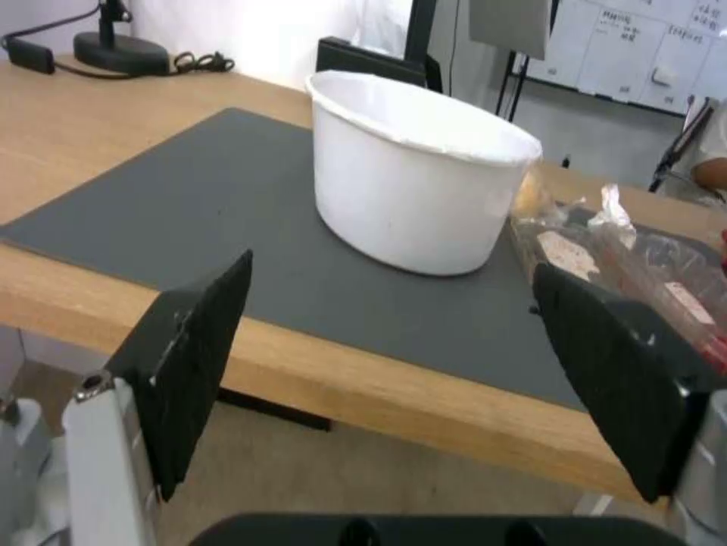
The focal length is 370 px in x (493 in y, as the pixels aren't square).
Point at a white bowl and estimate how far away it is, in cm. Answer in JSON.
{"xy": [413, 171], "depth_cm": 27.9}
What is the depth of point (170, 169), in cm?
38.4
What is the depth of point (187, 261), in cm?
28.0
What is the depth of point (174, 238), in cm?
29.7
